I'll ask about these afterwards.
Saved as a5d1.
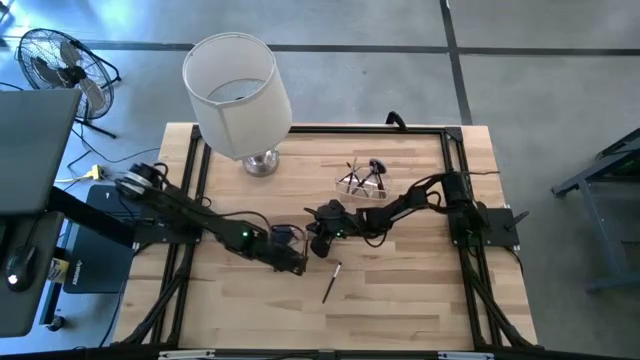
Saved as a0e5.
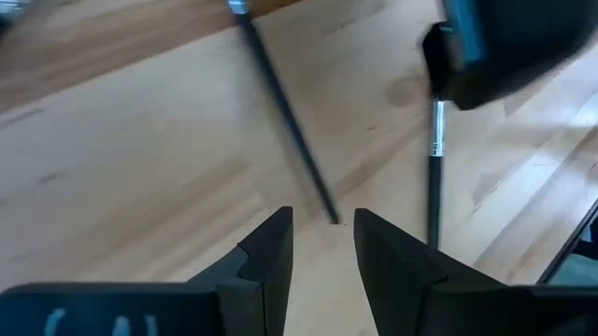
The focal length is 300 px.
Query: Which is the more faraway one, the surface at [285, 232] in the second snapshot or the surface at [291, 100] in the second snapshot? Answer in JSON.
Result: {"value": "surface at [291, 100] in the second snapshot"}
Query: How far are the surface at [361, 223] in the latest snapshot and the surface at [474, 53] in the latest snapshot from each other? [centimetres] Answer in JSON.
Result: {"value_cm": 6.5}
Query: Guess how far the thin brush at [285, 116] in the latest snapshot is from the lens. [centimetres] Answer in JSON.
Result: {"value_cm": 14.2}
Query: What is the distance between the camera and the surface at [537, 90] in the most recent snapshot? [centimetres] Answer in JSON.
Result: {"value_cm": 25.6}
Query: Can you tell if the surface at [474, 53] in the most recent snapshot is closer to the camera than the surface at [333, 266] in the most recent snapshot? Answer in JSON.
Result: {"value": true}
